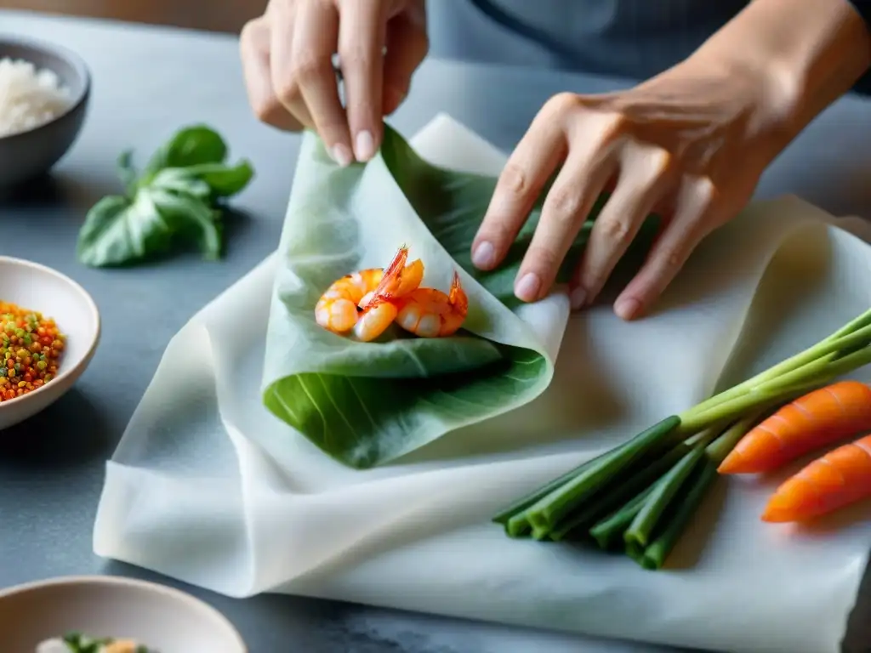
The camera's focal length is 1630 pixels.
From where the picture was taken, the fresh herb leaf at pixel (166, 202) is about 876 mm away.
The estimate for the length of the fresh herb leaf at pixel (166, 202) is 105 mm.
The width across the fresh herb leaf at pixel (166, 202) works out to 73 mm.
